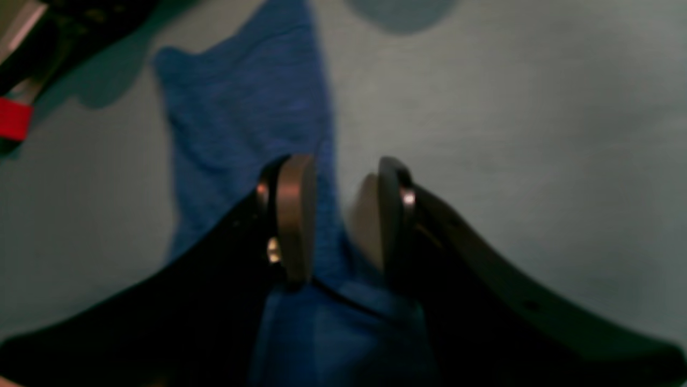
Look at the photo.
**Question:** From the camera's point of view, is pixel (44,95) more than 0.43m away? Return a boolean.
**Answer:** False

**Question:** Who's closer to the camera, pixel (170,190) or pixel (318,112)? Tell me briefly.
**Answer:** Looks like pixel (318,112).

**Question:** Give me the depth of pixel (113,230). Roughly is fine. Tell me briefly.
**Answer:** Roughly 0.17m.

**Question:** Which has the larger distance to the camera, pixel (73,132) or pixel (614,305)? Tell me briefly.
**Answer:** Farther: pixel (73,132)

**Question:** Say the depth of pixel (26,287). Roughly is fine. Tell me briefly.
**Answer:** Roughly 0.18m.

